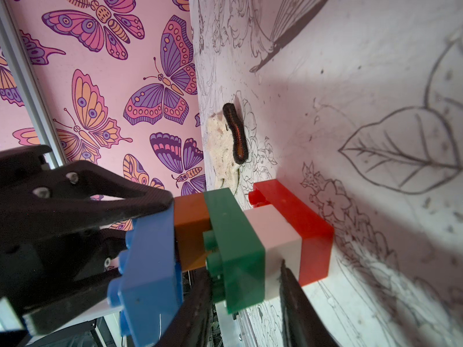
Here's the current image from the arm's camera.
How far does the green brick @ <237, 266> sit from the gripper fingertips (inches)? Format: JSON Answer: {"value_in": 0.7}
